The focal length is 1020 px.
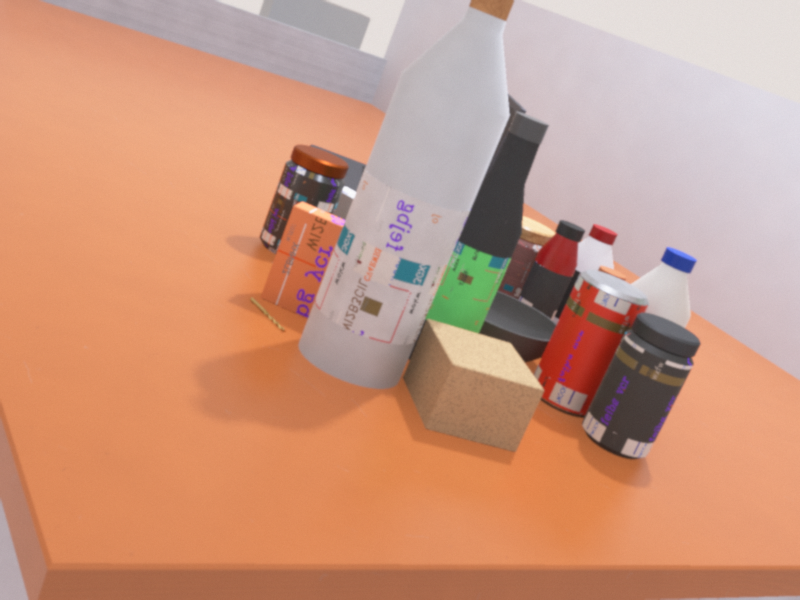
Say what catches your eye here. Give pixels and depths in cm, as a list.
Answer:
- bottle (553,269): 109.7 cm

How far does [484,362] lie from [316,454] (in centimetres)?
17.6

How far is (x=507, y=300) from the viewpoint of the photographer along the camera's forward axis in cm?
105.7

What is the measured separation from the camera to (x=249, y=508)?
574 millimetres

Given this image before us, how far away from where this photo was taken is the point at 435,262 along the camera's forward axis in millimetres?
782

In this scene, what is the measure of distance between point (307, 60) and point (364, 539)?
1.877 meters

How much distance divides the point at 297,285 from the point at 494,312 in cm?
25.1

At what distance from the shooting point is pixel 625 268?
5.590 ft

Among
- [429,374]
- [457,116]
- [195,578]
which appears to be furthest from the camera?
[429,374]

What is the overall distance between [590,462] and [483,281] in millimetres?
174

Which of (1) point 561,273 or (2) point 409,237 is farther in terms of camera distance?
(1) point 561,273

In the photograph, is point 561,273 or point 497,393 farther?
point 561,273

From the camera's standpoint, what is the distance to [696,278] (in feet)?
5.197

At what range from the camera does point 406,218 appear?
0.759 meters

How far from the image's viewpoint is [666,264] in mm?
939

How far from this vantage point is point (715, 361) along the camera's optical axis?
1328 mm

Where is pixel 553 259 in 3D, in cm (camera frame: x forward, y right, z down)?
(109.5, 16.4, -4.3)

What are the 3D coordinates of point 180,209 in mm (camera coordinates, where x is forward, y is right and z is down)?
(1059, -227, -94)
